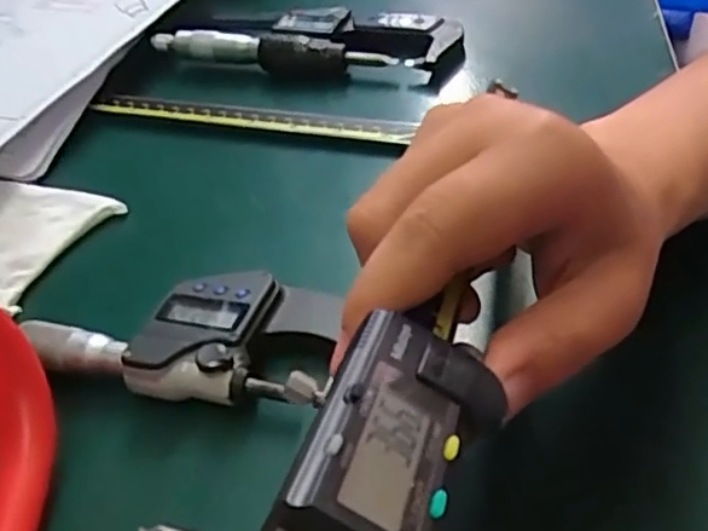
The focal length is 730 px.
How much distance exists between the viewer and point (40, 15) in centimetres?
47.9

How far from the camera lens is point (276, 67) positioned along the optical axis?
422mm

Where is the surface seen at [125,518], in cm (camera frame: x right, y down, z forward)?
(-7.9, 8.7, 25.9)

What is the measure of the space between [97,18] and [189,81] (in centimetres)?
8.7

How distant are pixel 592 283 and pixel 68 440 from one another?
0.666ft

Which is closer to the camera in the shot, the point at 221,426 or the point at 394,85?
the point at 221,426

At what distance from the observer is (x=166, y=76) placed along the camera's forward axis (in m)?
0.44

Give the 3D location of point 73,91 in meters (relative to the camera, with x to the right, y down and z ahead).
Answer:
(-0.153, -0.095, 0.406)

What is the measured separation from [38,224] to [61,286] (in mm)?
37

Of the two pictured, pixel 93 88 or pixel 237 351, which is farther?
pixel 93 88

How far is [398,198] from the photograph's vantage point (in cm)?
18.6

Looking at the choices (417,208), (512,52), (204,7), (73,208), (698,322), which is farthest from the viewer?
(512,52)

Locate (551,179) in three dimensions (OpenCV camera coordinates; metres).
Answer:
(0.048, -0.021, 0.175)

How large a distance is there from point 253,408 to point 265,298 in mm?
43

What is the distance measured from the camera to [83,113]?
415 mm

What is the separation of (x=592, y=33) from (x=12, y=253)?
77.3 cm

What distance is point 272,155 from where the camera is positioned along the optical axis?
0.38m

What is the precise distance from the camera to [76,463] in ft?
0.90

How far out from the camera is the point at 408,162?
0.628ft

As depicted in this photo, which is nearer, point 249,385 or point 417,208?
point 417,208

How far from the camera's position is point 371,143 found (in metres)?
0.37

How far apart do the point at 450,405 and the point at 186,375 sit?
5.71 inches

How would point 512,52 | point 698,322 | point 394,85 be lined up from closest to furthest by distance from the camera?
1. point 698,322
2. point 394,85
3. point 512,52
